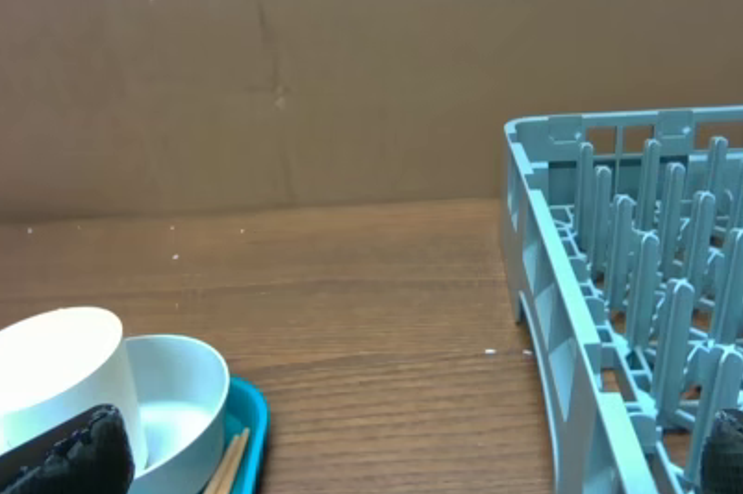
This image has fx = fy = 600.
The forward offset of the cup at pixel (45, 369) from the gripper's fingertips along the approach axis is 14.5 cm.
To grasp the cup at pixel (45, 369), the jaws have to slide left.
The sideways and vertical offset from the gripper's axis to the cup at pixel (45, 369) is 16.8 cm left and 10.3 cm down.
